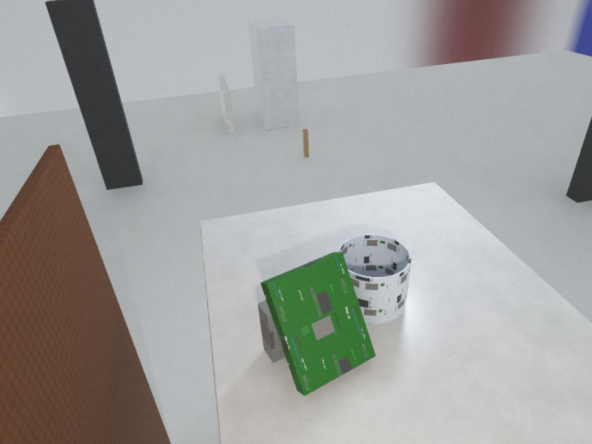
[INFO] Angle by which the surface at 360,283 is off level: 90°
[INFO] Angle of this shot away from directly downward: 57°
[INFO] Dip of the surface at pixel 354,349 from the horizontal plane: 59°
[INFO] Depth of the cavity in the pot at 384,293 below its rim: 91 mm
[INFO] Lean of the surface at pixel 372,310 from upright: 1°
